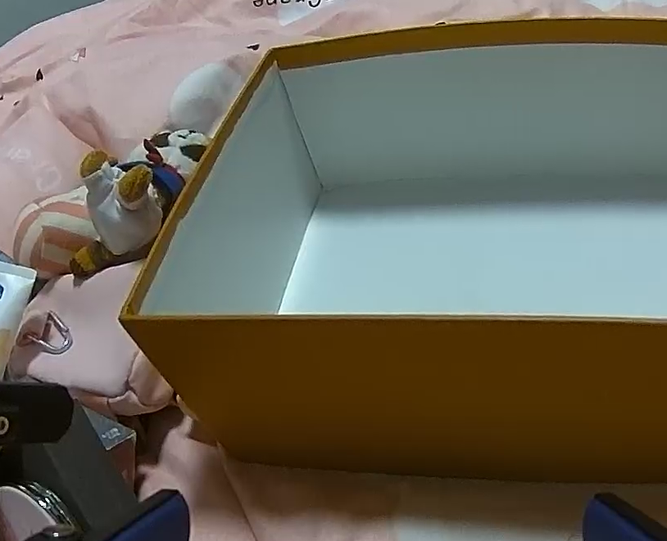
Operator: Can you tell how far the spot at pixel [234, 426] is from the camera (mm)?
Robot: 273 millimetres
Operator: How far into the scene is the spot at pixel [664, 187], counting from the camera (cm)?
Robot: 34.6 centimetres
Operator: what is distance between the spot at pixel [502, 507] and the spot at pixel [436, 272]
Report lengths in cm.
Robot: 15.5 centimetres
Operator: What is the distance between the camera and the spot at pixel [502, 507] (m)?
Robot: 0.238 metres
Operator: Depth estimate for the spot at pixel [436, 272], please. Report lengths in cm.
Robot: 35.6 centimetres
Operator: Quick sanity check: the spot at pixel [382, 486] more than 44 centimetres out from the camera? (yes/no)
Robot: No
